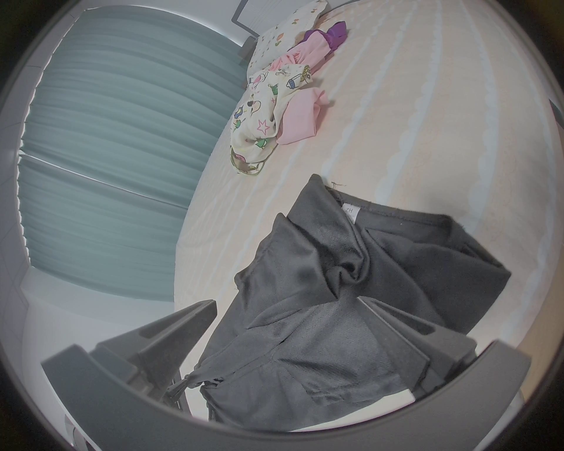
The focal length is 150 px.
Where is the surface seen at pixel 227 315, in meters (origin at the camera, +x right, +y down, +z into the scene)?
(-0.102, 0.167, 0.251)

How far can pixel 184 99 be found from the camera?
0.96m

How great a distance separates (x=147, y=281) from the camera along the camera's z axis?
1.60 metres

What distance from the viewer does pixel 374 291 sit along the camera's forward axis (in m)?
0.10

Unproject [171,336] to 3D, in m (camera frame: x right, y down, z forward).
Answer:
(-0.047, 0.047, 0.047)

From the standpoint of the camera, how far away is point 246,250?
10.79 inches

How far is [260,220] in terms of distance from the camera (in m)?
0.26

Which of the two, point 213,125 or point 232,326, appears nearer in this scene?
point 232,326

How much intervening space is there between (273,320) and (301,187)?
0.565 ft

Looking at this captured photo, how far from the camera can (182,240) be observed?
1088mm

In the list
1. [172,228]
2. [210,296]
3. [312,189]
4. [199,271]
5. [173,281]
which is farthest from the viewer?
[173,281]

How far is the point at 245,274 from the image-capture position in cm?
22.0

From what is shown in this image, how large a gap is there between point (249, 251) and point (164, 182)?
1.54 meters

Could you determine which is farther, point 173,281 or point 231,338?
point 173,281

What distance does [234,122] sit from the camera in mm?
321

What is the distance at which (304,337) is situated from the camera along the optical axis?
0.415 ft

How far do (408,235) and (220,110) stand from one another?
5.517ft

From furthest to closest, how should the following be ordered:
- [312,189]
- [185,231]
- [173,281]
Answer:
[173,281]
[185,231]
[312,189]

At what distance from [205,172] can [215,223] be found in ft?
2.56

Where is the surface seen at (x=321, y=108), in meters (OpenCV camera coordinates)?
(0.068, -0.199, 0.215)

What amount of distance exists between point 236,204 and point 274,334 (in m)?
0.29

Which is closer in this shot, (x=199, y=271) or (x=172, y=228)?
(x=199, y=271)

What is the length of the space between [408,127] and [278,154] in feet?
0.70
